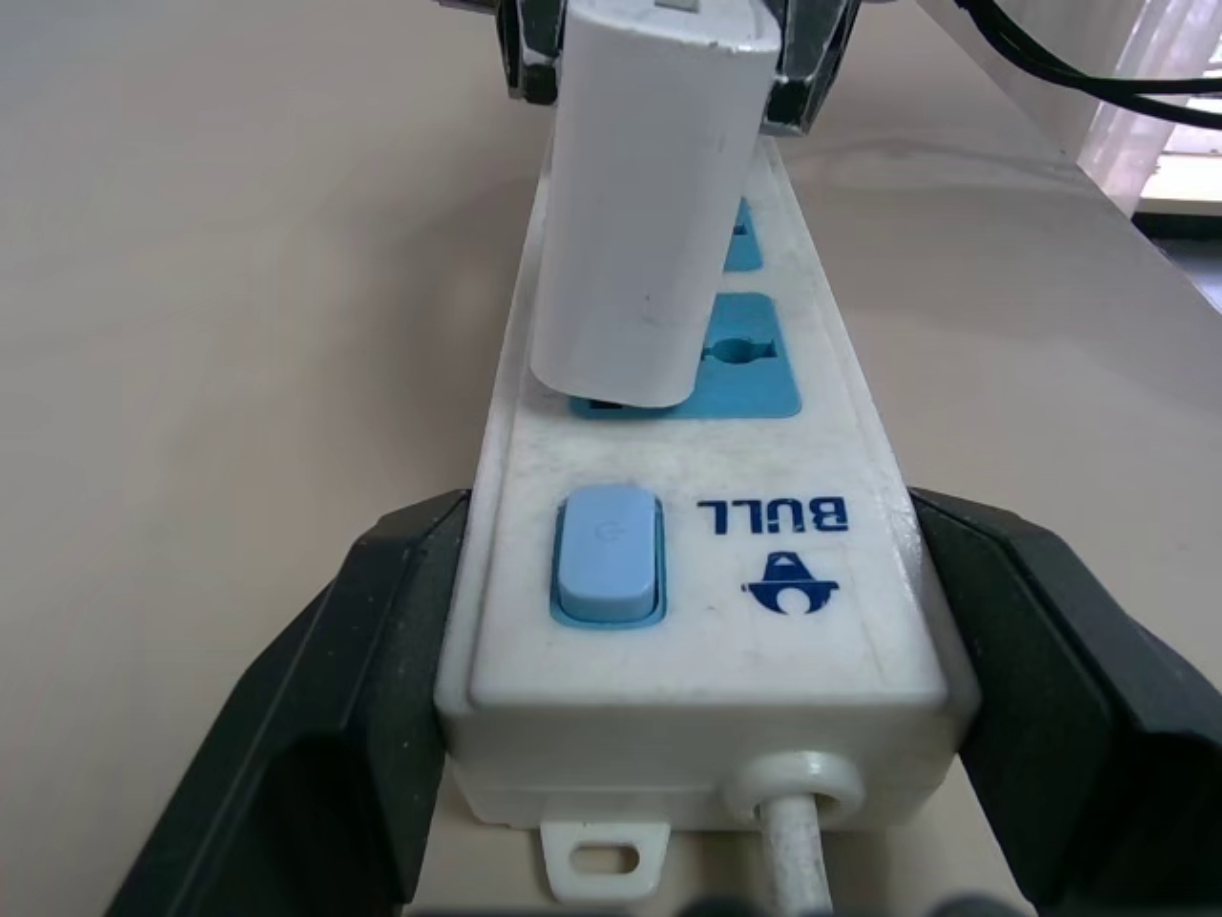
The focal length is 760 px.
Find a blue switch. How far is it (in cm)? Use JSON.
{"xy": [608, 539], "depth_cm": 8.7}
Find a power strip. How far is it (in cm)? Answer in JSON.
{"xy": [799, 667], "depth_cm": 7.8}
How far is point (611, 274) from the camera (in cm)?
8.8
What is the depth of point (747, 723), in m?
0.078
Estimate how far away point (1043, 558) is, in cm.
7.5
